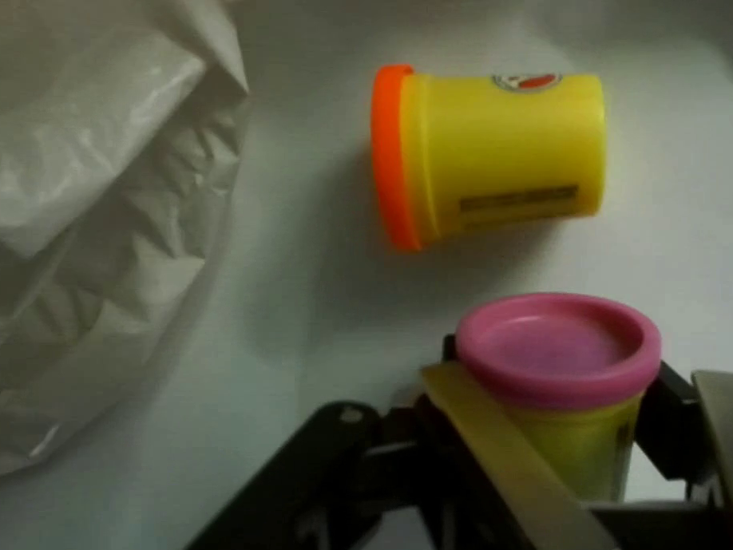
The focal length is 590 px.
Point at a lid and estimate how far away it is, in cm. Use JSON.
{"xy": [558, 346], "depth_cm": 14.6}
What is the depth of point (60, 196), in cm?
14.4
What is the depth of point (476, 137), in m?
0.141
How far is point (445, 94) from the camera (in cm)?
14.5
